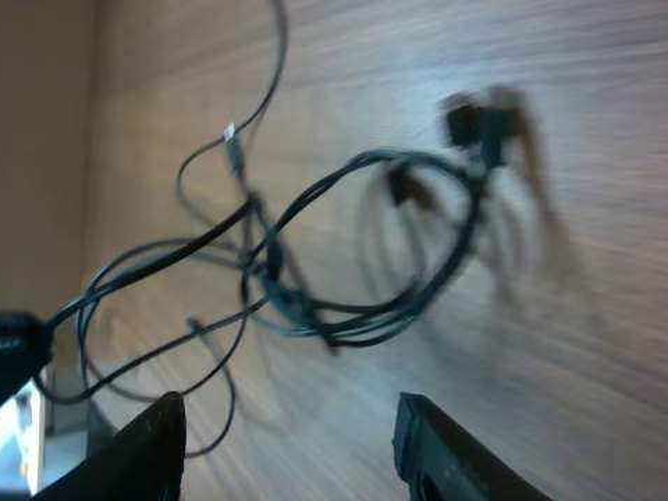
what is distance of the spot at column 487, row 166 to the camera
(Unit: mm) 219 millimeters.
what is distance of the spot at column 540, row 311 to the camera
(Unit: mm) 202 millimeters.
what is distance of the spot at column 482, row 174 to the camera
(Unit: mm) 221 millimeters.
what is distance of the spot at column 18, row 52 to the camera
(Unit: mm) 670 millimeters.
